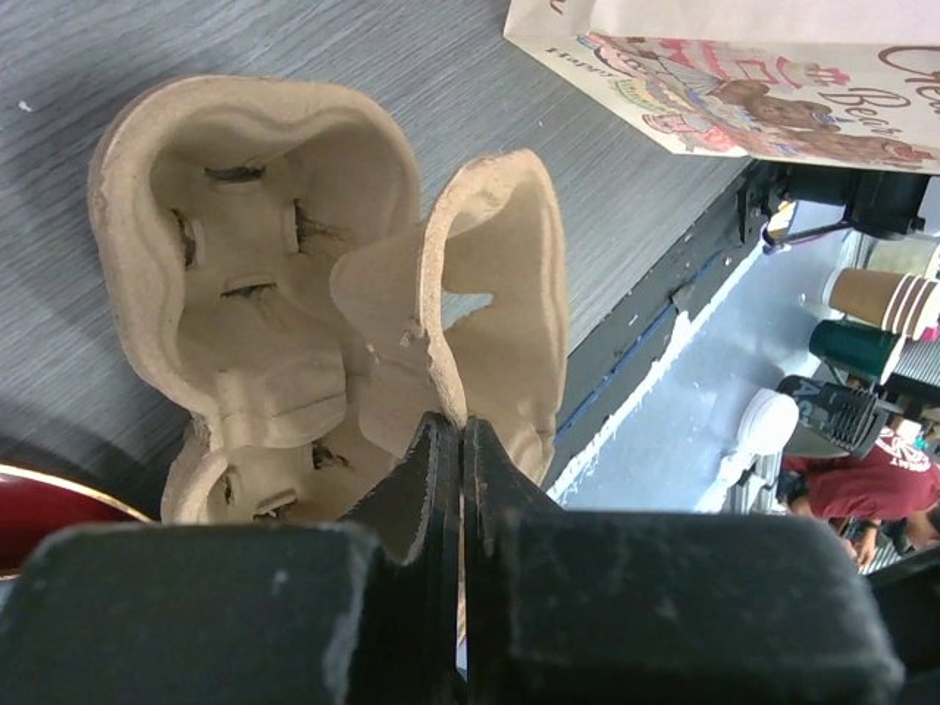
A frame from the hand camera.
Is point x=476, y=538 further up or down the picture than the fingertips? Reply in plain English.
Point x=476, y=538 is further down in the picture.
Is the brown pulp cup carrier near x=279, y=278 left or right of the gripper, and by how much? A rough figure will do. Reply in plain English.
The off-center distance of the brown pulp cup carrier near x=279, y=278 from the gripper centerline is 0.07 metres to the left.
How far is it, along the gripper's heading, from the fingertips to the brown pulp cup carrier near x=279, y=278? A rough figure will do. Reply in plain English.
Projected onto the approach axis, the distance from the fingertips to the brown pulp cup carrier near x=279, y=278 comes to 0.09 metres.
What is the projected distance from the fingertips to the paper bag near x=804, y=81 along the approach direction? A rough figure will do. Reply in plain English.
The paper bag near x=804, y=81 lies ahead of the gripper tips, along the gripper axis, by 0.15 metres.
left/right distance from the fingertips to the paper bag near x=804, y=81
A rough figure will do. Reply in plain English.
I need to move sideways to line up with the paper bag near x=804, y=81, and the move is 0.14 metres to the right.
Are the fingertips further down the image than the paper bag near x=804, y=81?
Yes.
